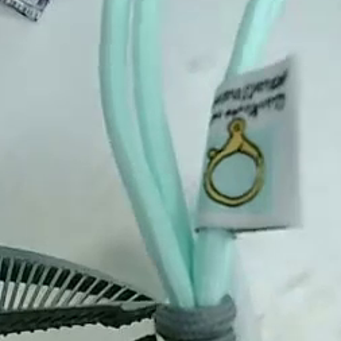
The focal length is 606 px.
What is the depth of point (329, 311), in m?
0.35
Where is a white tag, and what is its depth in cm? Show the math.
Position in the image: (247, 154)
Endpoints: (248, 72), (248, 231)
Span in pixels = 231 - 72 = 159 px
Physical span ≈ 3.3 cm
Distance = focal length · physical span / span in pixels = 606 · 3.3 / 159 = 12.6 cm
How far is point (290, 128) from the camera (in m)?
0.11
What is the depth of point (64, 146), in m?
0.39
